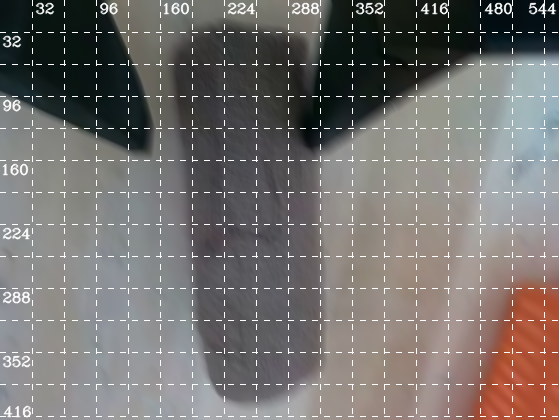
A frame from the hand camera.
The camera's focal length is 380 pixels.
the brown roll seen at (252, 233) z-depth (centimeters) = 10.5
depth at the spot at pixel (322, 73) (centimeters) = 8.8
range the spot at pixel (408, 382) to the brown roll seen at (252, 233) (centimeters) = 11.0
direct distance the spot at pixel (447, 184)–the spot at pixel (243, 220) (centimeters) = 8.8
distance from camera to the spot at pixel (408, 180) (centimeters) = 14.6
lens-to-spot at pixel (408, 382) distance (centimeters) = 16.5
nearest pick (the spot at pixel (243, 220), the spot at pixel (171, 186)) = spot at pixel (243, 220)
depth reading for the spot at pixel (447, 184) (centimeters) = 14.9
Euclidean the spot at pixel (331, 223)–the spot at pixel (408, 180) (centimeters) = 3.4
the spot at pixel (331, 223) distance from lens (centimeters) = 14.4
